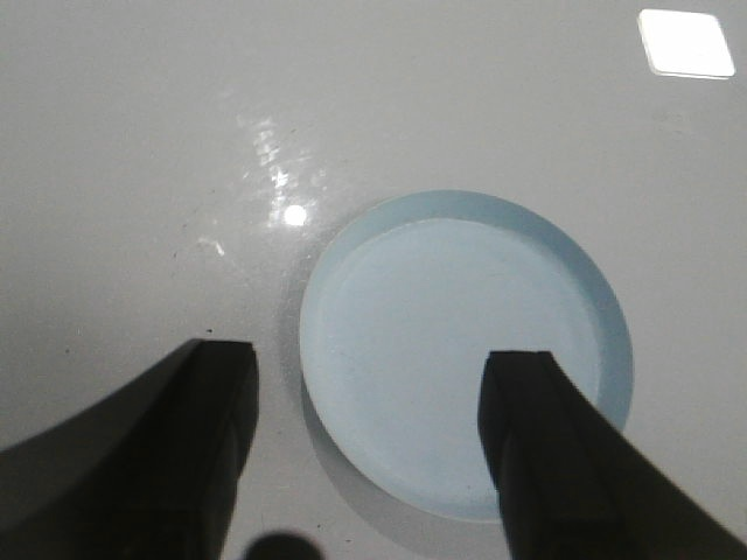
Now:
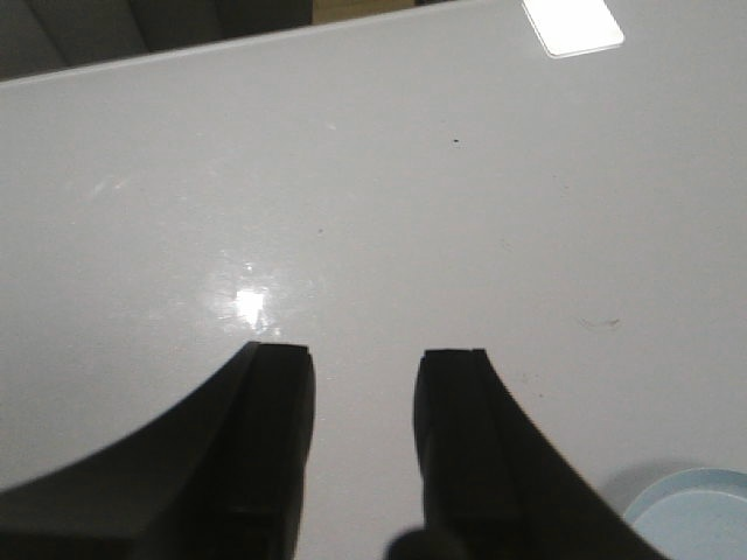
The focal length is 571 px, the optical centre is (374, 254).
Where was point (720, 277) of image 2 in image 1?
out of view
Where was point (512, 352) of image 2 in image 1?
[659, 88]
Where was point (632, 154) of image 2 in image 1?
out of view
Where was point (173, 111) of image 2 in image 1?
out of view
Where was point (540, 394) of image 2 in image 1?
[681, 128]
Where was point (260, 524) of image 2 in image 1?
on the gripper
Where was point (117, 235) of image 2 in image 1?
out of view
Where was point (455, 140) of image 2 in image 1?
out of view
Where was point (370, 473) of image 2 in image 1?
[490, 141]
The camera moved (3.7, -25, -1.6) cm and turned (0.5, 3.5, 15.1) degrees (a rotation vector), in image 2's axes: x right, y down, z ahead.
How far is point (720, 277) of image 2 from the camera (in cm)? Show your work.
In image 1: out of view, so can't triangulate
Estimated depth ≈ 50.1 cm
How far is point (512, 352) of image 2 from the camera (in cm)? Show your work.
In image 1: (659, 88)
Lens distortion: small
Without the rotation = (659, 88) rotated by (-0.5, -3.5, -15.1) degrees = (566, 35)
Parallax in y = 35 − 352 = -317 px
Pixels from centre = 35 − 254 = -219 px
Depth = (focal length × move down − pixels from centre × move ahead) ÷ parallax = (571 × (-25) − (-219) × (-1.6)) ÷ (-317) = (-14275 − 350.4) ÷ (-317) = -14625.4 ÷ (-317) = 46.1 cm
